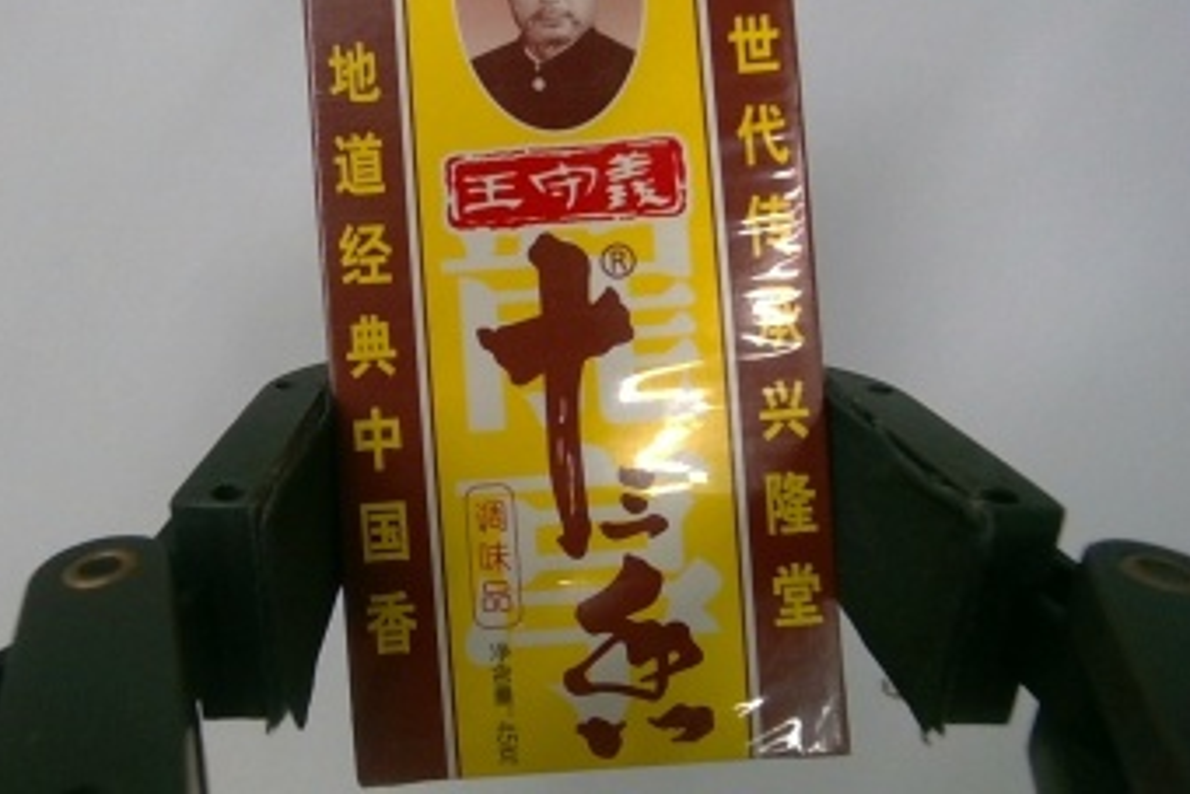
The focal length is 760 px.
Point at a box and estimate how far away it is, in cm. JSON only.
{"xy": [579, 365], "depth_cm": 8.0}
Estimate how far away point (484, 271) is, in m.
0.080
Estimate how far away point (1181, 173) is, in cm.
16.6
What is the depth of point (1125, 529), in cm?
15.4
